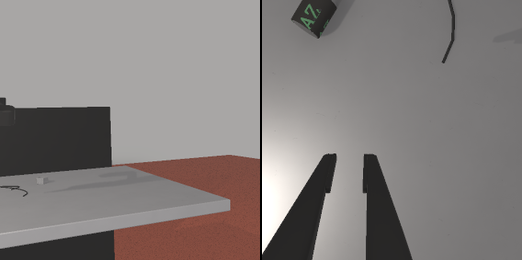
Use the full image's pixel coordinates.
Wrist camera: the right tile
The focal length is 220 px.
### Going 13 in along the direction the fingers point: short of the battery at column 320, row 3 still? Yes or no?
No

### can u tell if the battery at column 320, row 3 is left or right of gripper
The answer is left.

